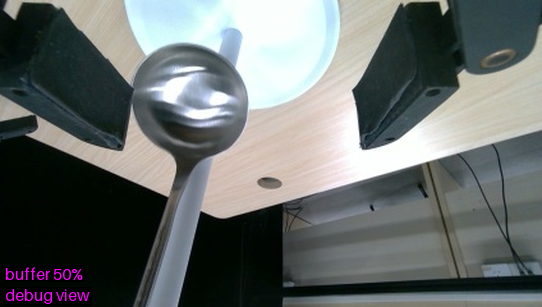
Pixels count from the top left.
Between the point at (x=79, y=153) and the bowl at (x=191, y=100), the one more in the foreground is the bowl at (x=191, y=100).
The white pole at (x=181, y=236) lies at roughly 153 millimetres from the camera.
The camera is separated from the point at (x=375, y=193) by 1790 millimetres.
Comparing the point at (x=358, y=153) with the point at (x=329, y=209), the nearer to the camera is the point at (x=358, y=153).
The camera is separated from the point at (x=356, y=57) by 291 millimetres.
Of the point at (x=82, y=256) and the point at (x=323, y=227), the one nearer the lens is the point at (x=82, y=256).
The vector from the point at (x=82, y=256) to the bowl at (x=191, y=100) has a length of 1185 millimetres.
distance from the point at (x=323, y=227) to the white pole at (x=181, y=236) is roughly 1634 millimetres
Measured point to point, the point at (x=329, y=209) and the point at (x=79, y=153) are 1779 millimetres apart.
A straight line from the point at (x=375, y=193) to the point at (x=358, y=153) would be 1479 millimetres long.
